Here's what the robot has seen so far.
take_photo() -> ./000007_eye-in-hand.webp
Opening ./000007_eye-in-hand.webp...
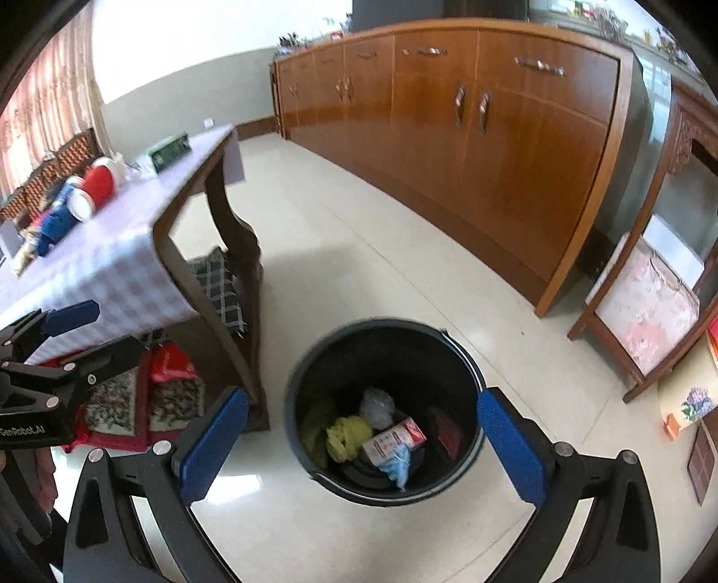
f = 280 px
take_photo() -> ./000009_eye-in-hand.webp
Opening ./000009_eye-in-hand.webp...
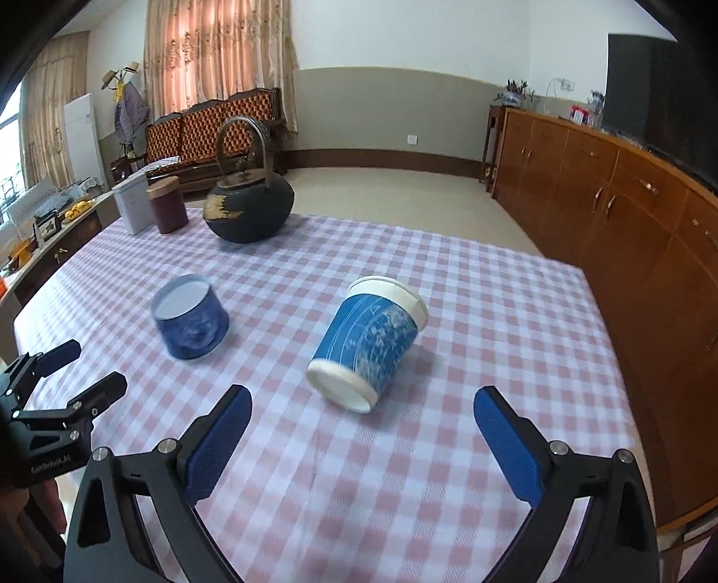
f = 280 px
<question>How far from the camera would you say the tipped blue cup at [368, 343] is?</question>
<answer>6.9 in.</answer>
